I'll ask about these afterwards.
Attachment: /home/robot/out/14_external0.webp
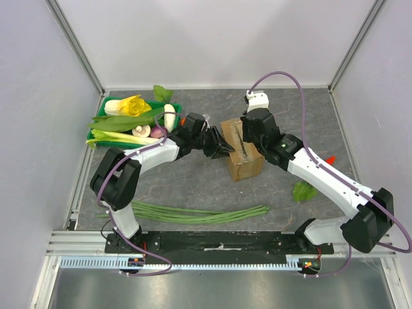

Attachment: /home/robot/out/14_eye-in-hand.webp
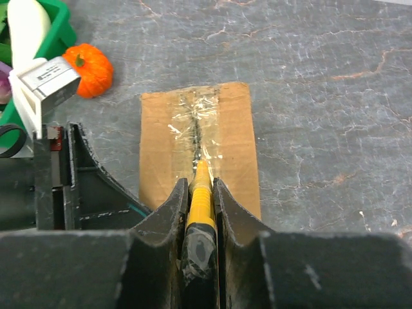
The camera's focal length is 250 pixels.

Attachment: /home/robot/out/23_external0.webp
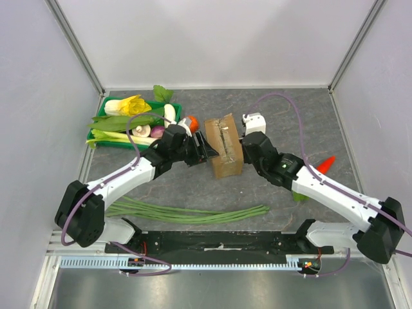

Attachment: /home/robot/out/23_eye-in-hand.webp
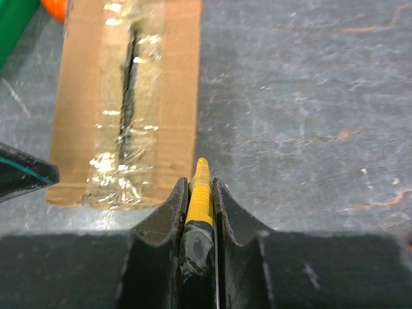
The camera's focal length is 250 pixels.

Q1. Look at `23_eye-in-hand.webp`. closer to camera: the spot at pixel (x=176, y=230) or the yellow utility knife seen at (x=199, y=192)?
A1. The spot at pixel (x=176, y=230).

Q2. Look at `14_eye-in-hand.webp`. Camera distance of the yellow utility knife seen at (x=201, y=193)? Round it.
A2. 0.12 meters.

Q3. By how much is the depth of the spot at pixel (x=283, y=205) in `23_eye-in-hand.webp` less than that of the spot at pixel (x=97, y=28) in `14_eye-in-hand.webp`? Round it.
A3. 0.10 meters.

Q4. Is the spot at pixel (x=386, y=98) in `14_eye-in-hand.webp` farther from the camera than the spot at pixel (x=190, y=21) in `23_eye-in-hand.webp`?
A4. Yes.

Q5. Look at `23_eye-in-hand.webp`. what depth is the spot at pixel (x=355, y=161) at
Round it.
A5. 0.35 meters.

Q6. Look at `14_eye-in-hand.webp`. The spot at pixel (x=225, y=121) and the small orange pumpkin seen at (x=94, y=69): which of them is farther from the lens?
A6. The small orange pumpkin seen at (x=94, y=69).

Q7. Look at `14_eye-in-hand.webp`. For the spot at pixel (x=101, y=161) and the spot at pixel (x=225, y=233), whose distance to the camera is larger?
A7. The spot at pixel (x=101, y=161).

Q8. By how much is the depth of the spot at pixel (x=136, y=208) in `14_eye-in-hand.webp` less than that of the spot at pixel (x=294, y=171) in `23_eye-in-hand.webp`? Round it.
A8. 0.12 meters.

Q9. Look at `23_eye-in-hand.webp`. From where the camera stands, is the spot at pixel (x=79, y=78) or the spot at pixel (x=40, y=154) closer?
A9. The spot at pixel (x=79, y=78).

